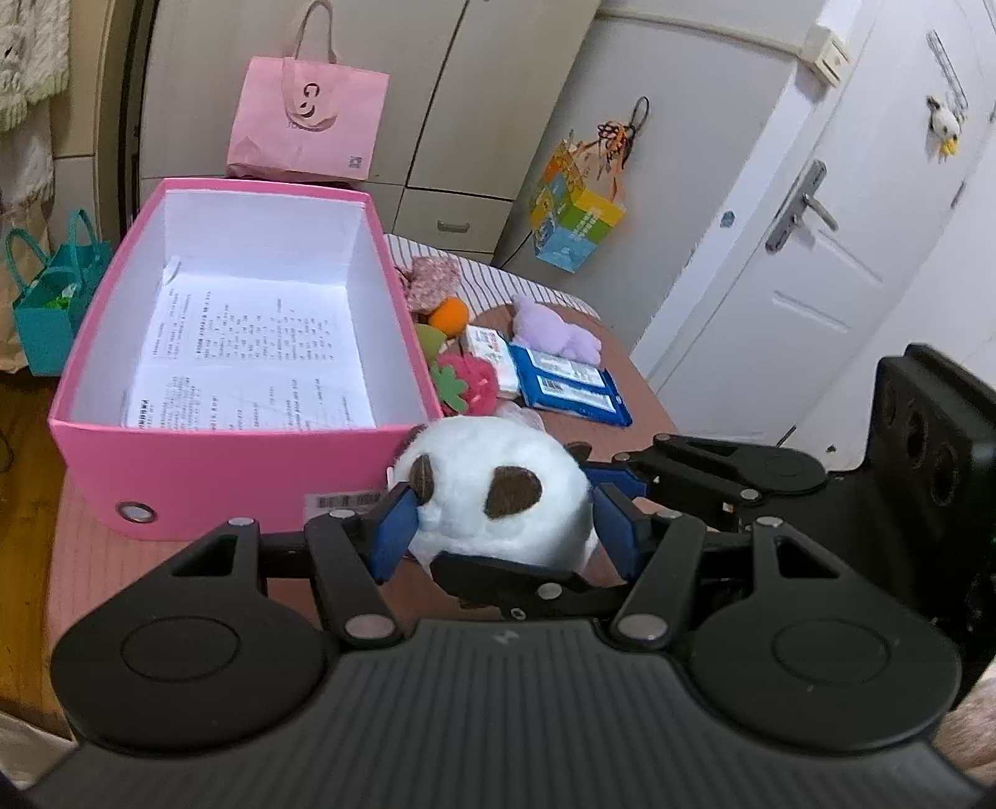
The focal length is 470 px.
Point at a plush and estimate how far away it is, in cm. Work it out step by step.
Position in the image: (537, 327)
Edges: (513, 319), (599, 341)
Apparent size = √((599 - 513)² + (341 - 319)²) = 89 px
Actual size ≈ 10.1 cm
Distance from the camera = focal length × actual size / apparent size = 470 × 10.1 / 89 = 53.3 cm
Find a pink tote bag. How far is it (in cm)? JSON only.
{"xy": [305, 119], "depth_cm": 77.8}
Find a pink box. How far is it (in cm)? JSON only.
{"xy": [274, 245], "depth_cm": 39.4}
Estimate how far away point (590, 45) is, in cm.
101.3
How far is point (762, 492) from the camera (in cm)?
16.3
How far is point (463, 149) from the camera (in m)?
1.105
